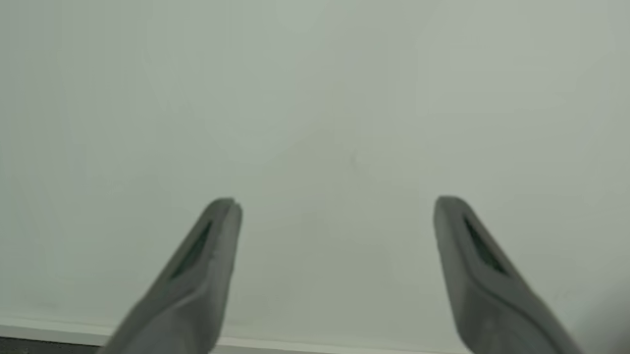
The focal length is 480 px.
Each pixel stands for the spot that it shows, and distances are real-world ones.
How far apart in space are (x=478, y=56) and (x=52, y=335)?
673mm

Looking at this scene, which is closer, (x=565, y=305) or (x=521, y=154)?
(x=521, y=154)

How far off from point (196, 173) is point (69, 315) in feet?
0.970

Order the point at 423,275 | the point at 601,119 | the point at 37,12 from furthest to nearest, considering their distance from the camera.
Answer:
1. the point at 423,275
2. the point at 601,119
3. the point at 37,12

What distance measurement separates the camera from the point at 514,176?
2.000 ft

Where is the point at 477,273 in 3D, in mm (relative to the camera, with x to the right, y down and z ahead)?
(29, 17, 84)

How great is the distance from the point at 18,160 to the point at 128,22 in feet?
0.716

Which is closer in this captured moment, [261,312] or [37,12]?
[37,12]

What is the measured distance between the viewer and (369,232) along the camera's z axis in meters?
0.638

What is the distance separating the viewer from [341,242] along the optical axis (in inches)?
25.29

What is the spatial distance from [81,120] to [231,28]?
20.2 cm

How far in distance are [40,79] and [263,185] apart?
0.274 metres

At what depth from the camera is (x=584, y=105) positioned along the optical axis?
570 millimetres

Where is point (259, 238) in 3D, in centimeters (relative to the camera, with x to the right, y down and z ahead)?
(-7.2, 8.1, 63.1)

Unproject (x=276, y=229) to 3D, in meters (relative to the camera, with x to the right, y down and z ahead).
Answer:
(-0.050, 0.069, 0.626)

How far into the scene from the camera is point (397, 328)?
72.2 centimetres

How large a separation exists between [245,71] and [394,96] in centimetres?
17.2

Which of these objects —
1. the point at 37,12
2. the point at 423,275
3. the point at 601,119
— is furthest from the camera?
the point at 423,275

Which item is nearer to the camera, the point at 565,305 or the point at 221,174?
the point at 221,174

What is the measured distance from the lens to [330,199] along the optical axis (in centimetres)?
61.0

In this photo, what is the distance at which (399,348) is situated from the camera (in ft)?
2.436

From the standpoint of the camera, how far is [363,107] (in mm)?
556

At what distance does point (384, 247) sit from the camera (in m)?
0.650
